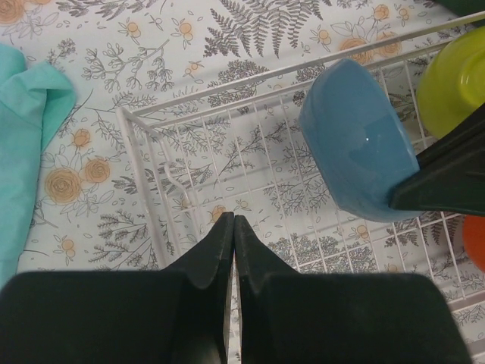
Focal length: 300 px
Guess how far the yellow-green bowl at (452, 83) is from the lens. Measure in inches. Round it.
Estimated at 10 inches.
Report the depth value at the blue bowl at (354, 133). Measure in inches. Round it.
It's about 6 inches away.
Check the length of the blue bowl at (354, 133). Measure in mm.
Roughly 99 millimetres at its longest.
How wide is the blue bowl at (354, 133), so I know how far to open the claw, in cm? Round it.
Probably around 5 centimetres.
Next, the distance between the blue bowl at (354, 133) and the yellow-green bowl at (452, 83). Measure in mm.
That's roughly 154 millimetres.
